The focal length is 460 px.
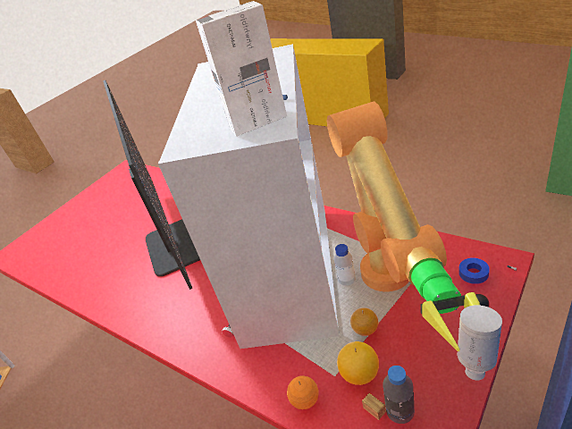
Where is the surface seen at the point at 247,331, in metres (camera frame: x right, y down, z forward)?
(-0.085, 0.256, 1.004)

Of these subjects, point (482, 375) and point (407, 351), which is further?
point (407, 351)

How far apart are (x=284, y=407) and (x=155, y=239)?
2.341 ft

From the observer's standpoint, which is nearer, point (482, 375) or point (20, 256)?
point (482, 375)

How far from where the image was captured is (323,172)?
2.803 metres

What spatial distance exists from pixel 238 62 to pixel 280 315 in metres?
0.528

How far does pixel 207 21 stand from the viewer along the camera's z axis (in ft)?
2.142

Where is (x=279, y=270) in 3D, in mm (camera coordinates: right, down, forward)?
(-13, 108, 888)

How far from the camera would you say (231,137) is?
757mm

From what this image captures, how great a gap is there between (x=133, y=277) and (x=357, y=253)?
641mm

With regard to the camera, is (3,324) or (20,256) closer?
(20,256)

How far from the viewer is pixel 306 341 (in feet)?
3.356

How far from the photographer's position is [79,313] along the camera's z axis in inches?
49.07

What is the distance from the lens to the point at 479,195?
2.355 meters

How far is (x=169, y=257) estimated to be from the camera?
1334 millimetres

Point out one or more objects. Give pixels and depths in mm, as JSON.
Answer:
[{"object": "monitor", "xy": [152, 239], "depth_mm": 1422}, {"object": "box", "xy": [243, 66], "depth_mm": 699}, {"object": "bottle", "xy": [478, 340], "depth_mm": 676}]

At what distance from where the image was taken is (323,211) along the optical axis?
134.8 centimetres

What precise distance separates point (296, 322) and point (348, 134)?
0.413m
